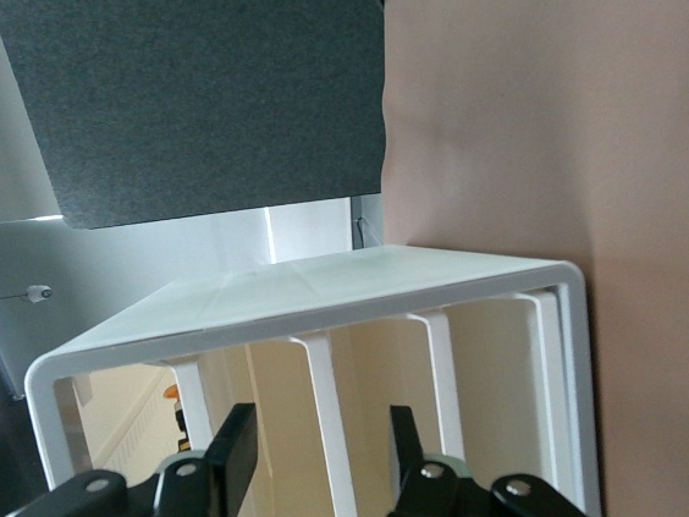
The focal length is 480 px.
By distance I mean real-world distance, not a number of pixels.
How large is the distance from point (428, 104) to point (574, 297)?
27.5cm

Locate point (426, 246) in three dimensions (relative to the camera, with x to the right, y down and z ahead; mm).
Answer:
(92, -13, 530)

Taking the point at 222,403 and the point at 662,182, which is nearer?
the point at 662,182

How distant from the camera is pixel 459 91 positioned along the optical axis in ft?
1.307

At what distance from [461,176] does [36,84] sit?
8.450 ft

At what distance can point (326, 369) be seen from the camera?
0.245 meters

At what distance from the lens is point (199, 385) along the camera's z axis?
23.7 cm

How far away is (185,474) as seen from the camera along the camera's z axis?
114 millimetres

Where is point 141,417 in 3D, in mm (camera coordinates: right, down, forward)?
(-150, 117, 347)

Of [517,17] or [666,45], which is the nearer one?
[666,45]

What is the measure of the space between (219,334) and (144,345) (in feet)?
0.114

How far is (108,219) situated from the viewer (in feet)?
8.724

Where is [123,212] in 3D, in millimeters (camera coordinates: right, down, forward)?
(-1236, -260, 2663)

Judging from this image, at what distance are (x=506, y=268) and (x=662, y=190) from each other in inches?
3.34

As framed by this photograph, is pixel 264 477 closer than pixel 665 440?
No

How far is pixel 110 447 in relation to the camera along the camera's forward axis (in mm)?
278

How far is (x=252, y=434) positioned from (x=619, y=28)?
242mm

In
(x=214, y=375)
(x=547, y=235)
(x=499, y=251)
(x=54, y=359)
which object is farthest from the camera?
(x=499, y=251)

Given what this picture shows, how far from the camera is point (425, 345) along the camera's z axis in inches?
10.93

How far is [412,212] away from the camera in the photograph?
0.564m

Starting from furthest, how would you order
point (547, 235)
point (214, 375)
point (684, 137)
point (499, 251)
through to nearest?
1. point (499, 251)
2. point (547, 235)
3. point (214, 375)
4. point (684, 137)

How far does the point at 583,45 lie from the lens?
249 mm

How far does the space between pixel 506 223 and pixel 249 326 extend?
0.214 meters
